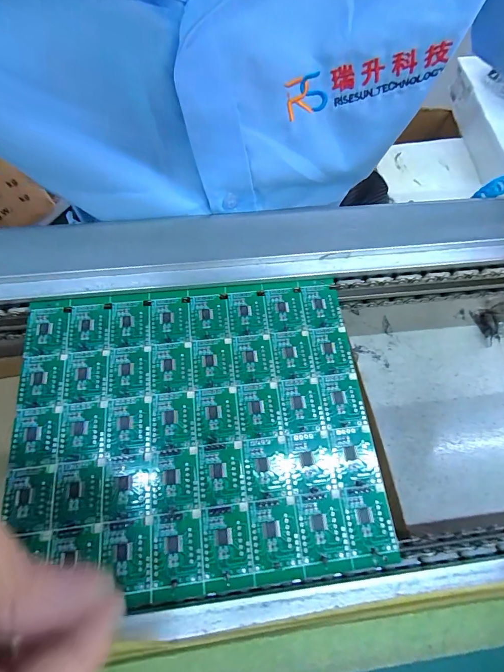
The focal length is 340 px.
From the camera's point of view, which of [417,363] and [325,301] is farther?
[417,363]

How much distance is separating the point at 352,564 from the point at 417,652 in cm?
3.4

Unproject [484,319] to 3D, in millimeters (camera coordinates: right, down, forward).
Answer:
(216, -15, 314)

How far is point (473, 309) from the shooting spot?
318mm

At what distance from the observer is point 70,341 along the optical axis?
185 millimetres

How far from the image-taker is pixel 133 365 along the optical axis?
0.18m

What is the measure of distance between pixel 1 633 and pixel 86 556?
0.06m

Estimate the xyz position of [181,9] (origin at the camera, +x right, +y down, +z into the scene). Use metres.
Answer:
(-0.028, -0.129, 0.137)

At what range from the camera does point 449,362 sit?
0.29m

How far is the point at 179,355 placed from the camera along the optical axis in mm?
184

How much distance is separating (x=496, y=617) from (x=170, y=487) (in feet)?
0.47

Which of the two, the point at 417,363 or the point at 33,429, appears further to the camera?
the point at 417,363

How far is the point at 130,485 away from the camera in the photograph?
0.521ft

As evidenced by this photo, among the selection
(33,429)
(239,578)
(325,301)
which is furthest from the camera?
(325,301)

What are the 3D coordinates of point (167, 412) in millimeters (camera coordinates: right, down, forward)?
(-42, 39, 172)

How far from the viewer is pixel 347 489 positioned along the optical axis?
160mm

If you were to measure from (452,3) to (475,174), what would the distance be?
51.9cm

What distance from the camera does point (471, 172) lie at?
0.57 meters

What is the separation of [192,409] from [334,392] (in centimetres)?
7.4

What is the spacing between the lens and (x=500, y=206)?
8.48 inches

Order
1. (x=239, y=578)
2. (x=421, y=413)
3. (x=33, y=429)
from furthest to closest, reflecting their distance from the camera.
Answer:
1. (x=421, y=413)
2. (x=33, y=429)
3. (x=239, y=578)

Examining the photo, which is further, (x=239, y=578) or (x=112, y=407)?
(x=112, y=407)

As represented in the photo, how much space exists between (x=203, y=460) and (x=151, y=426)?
0.102 feet
